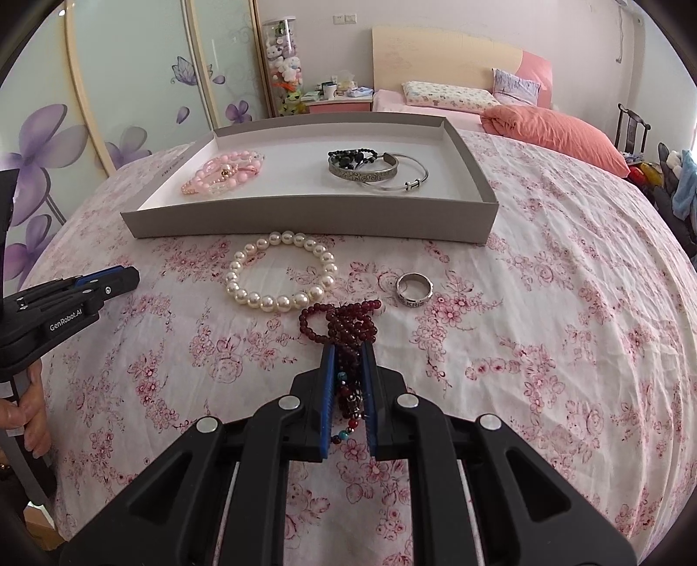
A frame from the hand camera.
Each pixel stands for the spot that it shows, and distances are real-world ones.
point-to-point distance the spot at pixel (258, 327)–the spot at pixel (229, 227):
90 mm
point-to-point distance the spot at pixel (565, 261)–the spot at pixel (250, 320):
225 mm
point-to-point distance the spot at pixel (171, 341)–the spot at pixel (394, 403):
137 mm
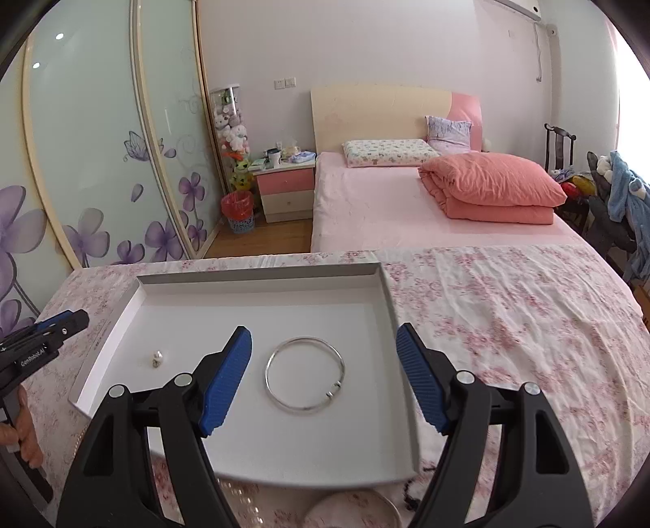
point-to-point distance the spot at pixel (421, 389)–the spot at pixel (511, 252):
339 mm
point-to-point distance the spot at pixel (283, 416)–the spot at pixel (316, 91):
2049 mm
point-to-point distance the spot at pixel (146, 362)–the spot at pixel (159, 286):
112 mm
